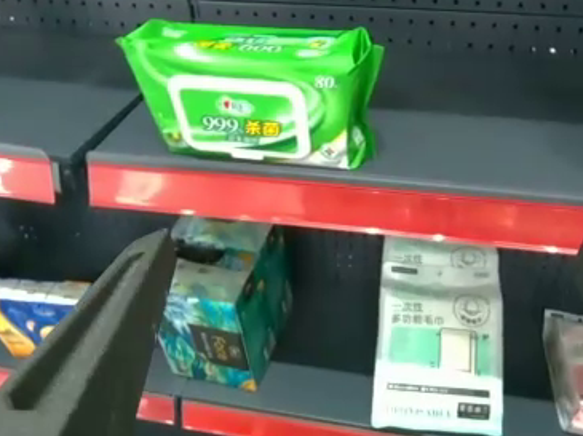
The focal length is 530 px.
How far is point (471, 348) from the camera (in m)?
0.686
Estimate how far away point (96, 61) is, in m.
0.603
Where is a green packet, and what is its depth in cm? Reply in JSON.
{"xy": [256, 91], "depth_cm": 39.2}
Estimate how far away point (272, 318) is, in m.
0.733
